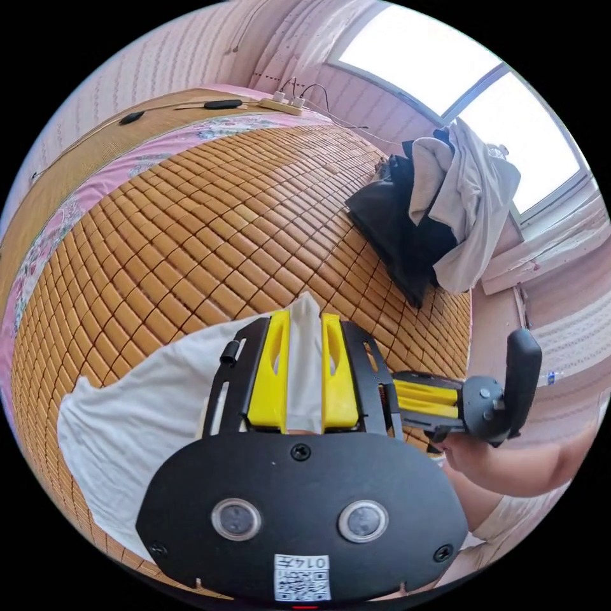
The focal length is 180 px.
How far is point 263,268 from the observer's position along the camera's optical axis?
8.84 inches

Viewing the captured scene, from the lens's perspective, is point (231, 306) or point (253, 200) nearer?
point (231, 306)

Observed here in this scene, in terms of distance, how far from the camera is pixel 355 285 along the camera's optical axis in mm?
274

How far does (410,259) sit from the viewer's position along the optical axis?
11.48 inches

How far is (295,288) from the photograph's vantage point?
0.766 feet

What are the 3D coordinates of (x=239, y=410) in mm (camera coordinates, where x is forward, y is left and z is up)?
(61, 27, -38)

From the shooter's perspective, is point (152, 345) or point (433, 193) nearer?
point (152, 345)

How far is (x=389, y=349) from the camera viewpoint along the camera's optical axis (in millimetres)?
261

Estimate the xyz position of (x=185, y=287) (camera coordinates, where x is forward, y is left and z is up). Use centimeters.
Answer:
(18.0, 14.3, 2.9)

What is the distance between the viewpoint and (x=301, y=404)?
0.189 m

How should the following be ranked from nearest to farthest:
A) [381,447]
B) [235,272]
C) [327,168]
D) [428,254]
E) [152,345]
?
[381,447]
[152,345]
[235,272]
[428,254]
[327,168]

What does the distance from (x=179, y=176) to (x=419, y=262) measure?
0.466 m

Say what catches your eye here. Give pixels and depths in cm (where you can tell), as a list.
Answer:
- bright window [445,69]
- power strip [286,102]
- bamboo mat [191,242]: 19.6 cm
- white short sleeve shirt [140,407]

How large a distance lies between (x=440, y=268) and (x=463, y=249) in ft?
0.178

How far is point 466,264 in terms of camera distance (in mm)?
235

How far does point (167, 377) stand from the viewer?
141 mm

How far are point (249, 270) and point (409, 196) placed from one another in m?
0.303

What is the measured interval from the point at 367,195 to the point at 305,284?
23.7 cm
